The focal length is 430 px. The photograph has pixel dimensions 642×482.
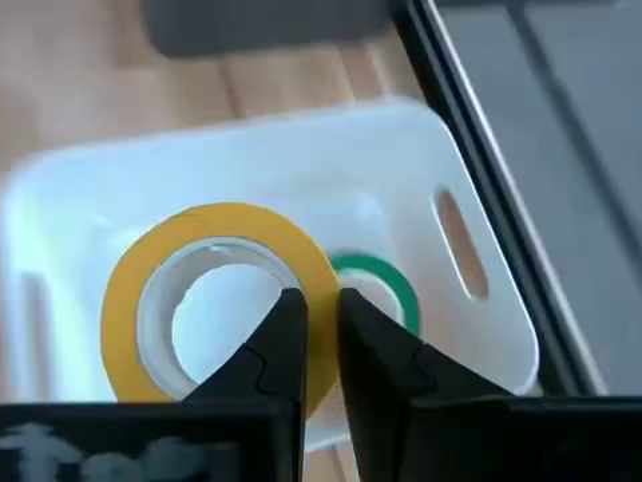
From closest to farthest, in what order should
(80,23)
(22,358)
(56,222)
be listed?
(22,358) → (56,222) → (80,23)

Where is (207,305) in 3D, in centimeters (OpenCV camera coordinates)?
(-6.3, 3.6, 23.8)

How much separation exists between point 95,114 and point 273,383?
0.856ft

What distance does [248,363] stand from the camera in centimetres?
6.7

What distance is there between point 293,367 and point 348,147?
17.6cm

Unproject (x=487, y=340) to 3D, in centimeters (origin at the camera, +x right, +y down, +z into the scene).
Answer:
(7.7, 4.7, 20.9)

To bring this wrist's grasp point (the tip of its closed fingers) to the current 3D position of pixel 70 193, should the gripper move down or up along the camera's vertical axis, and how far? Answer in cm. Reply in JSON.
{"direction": "up", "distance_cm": 3.9}

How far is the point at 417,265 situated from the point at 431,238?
22 millimetres

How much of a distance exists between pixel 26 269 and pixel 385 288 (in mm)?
154

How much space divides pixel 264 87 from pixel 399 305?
0.179 meters

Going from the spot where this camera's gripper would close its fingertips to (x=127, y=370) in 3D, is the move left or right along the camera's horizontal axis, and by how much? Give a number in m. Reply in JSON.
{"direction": "left", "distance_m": 0.050}

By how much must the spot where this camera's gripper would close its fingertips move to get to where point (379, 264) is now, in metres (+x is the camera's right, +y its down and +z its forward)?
(0.026, -0.007, 0.106)

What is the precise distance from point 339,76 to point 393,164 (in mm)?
111

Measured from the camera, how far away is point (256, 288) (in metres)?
0.245

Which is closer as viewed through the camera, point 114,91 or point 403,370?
point 403,370

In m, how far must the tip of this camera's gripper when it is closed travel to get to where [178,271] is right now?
0.043

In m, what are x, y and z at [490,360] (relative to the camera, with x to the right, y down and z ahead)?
(0.077, 0.055, 0.205)

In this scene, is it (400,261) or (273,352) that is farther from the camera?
(400,261)

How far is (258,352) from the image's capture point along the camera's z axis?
71 millimetres

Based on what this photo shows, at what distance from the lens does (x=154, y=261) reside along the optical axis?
11.1cm

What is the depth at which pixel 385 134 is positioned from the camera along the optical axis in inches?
8.79

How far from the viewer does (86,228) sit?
0.213m

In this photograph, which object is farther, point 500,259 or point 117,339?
point 500,259

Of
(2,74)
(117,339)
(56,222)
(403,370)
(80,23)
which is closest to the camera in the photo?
(403,370)

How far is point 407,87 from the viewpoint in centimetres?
32.9

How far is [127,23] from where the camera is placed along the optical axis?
11.36 inches

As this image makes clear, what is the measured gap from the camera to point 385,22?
343 millimetres
